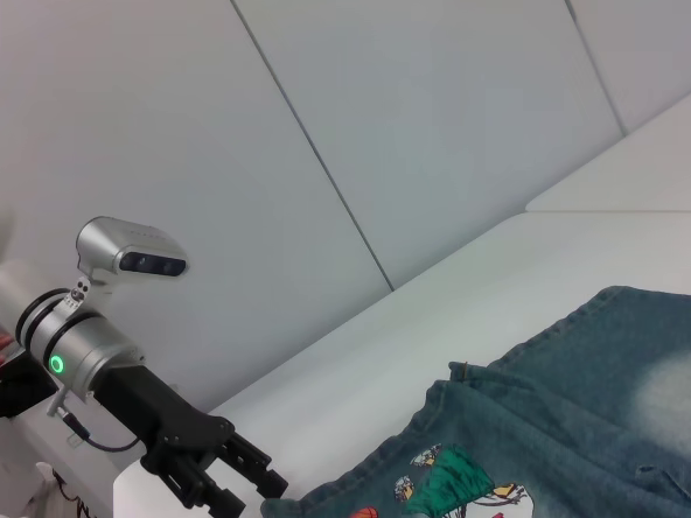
* **closer: the surface at column 179, row 121 or the surface at column 628, row 504:** the surface at column 628, row 504
* **the pale grey-white wall at pixel column 349, row 116 depth value:** 862 millimeters
* **depth excess of the surface at column 611, row 193 over the surface at column 653, row 356:** 334 millimeters
* **the surface at column 625, row 478 distance from viewpoint:** 348 millimeters
* **depth order the surface at column 542, row 414 vs the surface at column 648, row 175 - farther:** the surface at column 648, row 175
* **distance between the surface at column 542, row 414 and the pale grey-white wall at pixel column 349, row 116:** 497 millimeters
